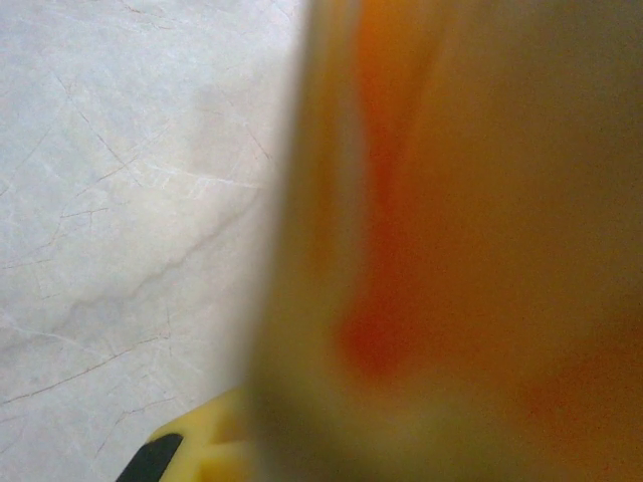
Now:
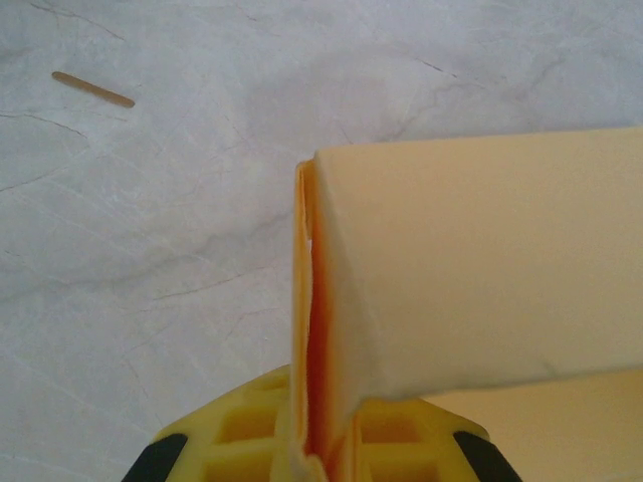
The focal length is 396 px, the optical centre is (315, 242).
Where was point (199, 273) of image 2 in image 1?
[56, 360]
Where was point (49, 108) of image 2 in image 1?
out of view
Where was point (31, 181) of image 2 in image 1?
out of view
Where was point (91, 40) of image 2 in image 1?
out of view
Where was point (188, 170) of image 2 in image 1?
[44, 213]
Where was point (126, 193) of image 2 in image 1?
out of view
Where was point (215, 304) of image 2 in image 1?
[79, 404]
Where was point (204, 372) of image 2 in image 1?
out of view
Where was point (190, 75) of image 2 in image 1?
[50, 88]
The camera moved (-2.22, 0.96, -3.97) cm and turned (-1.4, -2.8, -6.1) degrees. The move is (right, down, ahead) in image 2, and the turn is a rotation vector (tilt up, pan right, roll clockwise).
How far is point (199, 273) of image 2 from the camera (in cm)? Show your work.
Same point in image 1: (56, 360)
Lens distortion: small
Corrected for the turn = (56, 360) rotated by (1.4, 2.8, 6.1) degrees = (74, 320)
Shift in x = 74 - 199 = -125 px
Pixels from centre = 74 - 315 = -241 px
Depth = (focal length * move right - pixels from centre * move ahead) / shift = (396 * (-2.22) - (-241) * (-3.97)) / (-125) = (-879.12 - 956.77) / (-125) = -1835.89 / (-125) = 14.7 cm
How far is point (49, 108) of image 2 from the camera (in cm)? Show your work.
Same point in image 1: out of view, so can't triangulate
Estimated depth: about 16.6 cm
